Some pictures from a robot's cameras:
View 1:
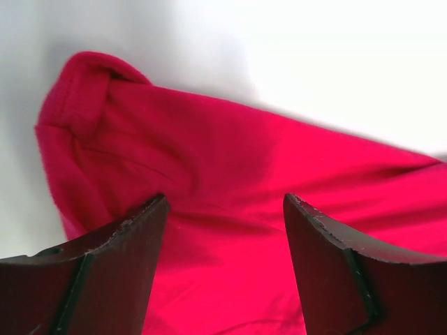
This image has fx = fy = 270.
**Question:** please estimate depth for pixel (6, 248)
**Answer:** 13.4 centimeters

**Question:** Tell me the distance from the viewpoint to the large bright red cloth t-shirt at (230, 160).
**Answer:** 15.7 centimeters

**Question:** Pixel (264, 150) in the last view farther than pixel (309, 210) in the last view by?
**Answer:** 4.8 centimeters

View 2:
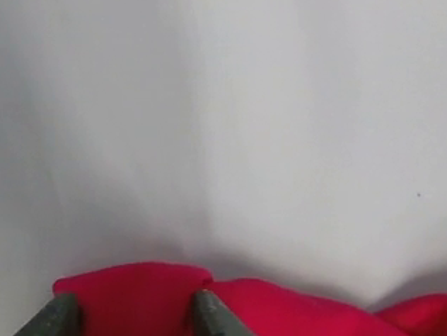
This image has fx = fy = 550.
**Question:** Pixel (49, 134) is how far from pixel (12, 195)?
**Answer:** 2.0 centimeters

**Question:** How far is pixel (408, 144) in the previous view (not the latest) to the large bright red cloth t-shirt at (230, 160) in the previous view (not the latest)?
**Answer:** 16.2 centimeters

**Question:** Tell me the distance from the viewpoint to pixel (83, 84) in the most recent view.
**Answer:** 15.2 centimeters

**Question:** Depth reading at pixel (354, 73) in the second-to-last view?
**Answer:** 18.5 centimeters

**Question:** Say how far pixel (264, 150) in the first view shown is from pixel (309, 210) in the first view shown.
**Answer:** 5.7 centimeters

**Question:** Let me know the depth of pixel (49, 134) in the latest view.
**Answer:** 15.2 centimeters

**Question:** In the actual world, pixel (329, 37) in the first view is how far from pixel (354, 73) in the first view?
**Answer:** 3.2 centimeters

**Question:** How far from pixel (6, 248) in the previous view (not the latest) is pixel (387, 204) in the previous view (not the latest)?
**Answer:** 25.3 centimeters

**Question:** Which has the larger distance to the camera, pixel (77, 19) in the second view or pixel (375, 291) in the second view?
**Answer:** pixel (375, 291) in the second view

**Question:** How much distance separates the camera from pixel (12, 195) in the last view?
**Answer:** 15.1 centimeters

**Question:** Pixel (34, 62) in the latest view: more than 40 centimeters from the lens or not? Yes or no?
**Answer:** no

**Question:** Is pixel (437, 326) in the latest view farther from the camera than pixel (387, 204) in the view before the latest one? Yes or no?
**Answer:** no

